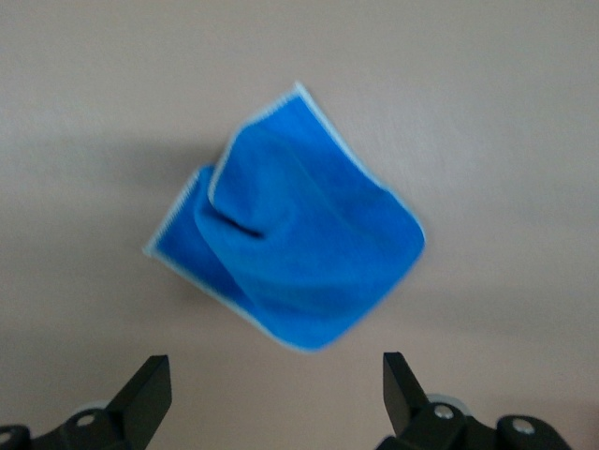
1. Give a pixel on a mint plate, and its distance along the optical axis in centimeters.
The camera can't see the mint plate from here.
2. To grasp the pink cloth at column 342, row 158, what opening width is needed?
There isn't a pink cloth in this view.
